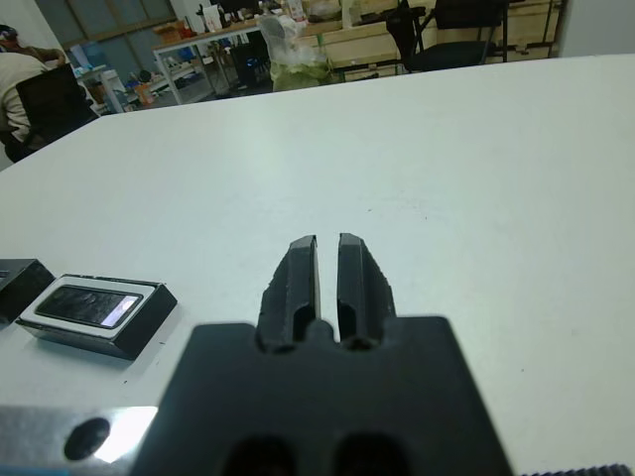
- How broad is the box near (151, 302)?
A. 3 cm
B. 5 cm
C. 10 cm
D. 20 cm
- B
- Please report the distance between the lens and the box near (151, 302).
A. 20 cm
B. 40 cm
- A
